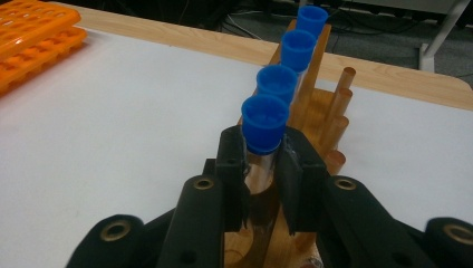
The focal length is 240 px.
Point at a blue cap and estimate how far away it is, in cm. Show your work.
Location: (277, 78)
Edges: (258, 75), (295, 88)
Span in pixels = √((295 - 258)² + (88 - 75)²) = 39 px
True span ≈ 1.3 cm
Depth = focal length · true span / span in pixels = 240 · 1.3 / 39 = 8.0 cm
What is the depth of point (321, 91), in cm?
25.7
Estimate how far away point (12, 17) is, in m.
0.324
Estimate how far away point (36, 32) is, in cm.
29.7
